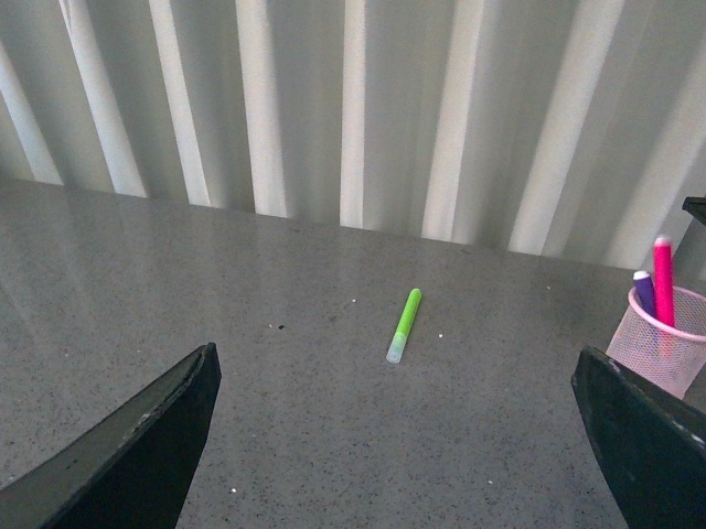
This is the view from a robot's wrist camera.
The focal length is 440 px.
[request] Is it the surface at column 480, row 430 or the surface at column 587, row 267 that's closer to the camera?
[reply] surface at column 480, row 430
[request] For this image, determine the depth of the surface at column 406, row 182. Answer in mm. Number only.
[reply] 716
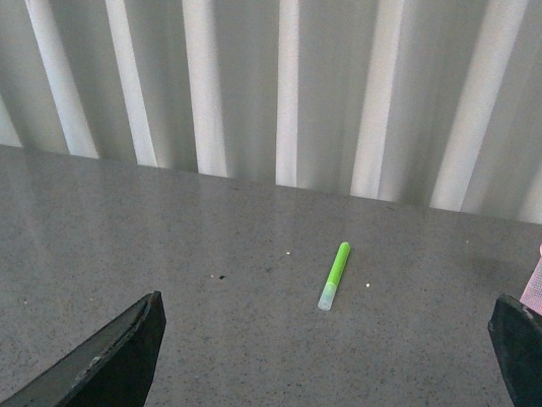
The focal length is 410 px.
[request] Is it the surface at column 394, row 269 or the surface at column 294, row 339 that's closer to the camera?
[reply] surface at column 294, row 339
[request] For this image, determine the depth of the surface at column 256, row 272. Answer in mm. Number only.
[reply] 534
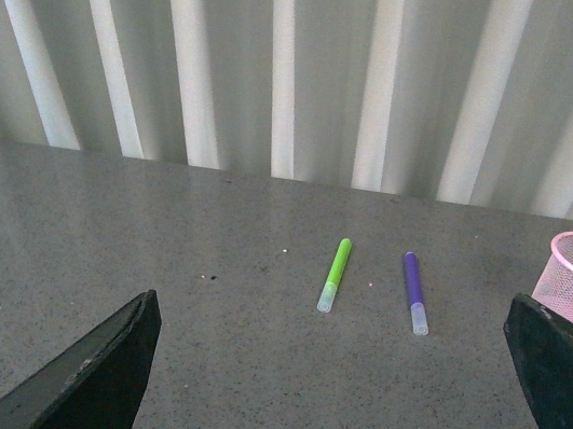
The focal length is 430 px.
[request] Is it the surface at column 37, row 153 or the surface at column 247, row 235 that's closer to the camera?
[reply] surface at column 247, row 235
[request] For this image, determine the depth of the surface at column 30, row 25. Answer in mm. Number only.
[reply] 690
